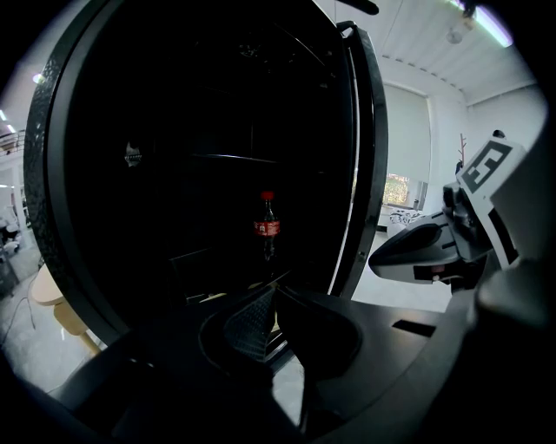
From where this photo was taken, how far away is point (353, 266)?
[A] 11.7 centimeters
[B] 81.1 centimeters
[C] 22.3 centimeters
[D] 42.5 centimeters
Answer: [C] 22.3 centimeters
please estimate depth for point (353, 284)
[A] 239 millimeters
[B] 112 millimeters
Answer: [A] 239 millimeters
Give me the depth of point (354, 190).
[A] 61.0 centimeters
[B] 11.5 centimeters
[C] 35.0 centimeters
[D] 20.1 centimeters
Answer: [D] 20.1 centimeters
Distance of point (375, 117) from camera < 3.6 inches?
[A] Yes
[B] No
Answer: [B] No
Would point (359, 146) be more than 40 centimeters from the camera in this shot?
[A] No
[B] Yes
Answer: [A] No
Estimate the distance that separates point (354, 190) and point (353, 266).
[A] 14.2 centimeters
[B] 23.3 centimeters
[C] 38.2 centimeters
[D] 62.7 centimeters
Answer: [A] 14.2 centimeters
